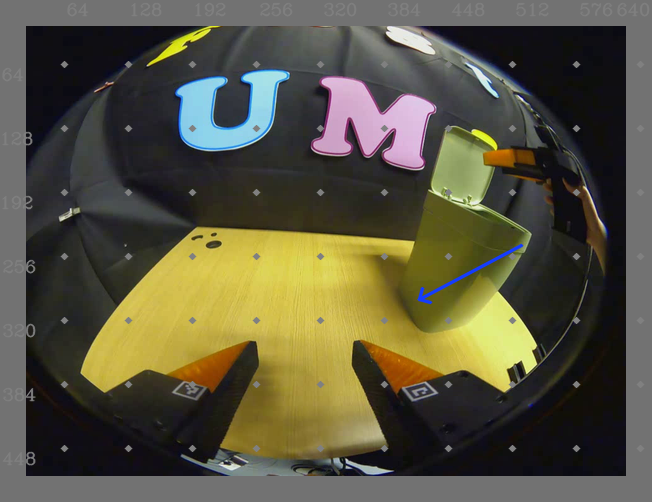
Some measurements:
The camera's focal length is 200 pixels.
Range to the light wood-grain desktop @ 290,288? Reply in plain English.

The distance from the camera to the light wood-grain desktop @ 290,288 is 0.436 m.

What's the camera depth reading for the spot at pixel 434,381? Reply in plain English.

The range from the camera to the spot at pixel 434,381 is 0.070 m.

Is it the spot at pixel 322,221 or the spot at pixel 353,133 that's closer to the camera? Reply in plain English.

Of the spot at pixel 353,133 and the spot at pixel 322,221, the one nearer the lens is the spot at pixel 353,133.

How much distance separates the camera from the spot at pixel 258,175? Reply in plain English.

In this image, the depth of the spot at pixel 258,175 is roughly 0.508 m.

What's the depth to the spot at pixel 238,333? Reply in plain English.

The depth of the spot at pixel 238,333 is 0.295 m.

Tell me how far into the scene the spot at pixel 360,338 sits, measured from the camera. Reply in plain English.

Seen from the camera, the spot at pixel 360,338 lies at a depth of 0.330 m.

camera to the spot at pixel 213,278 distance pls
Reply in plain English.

From the viewpoint of this photo, the spot at pixel 213,278 is 0.417 m away.

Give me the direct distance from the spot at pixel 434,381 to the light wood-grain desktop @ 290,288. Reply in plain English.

The estimated distance from the light wood-grain desktop @ 290,288 to the spot at pixel 434,381 is 0.391 m.

